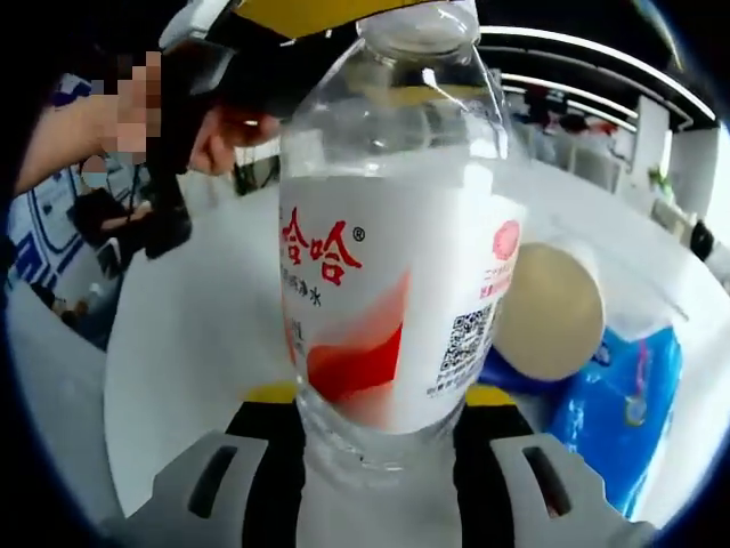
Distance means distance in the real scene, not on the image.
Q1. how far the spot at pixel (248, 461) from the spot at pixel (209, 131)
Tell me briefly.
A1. 0.151 m or so.

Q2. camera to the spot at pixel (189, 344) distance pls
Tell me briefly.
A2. Approximately 0.147 m.

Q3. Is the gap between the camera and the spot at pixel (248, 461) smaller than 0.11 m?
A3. Yes

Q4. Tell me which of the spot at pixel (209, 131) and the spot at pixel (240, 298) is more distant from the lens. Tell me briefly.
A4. I'd go with the spot at pixel (240, 298).

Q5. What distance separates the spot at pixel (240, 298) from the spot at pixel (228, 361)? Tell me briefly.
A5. Somewhere around 0.065 m.

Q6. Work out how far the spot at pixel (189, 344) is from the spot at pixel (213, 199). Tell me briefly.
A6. Just about 1.594 m.

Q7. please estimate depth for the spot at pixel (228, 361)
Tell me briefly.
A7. I'd say 0.139 m.

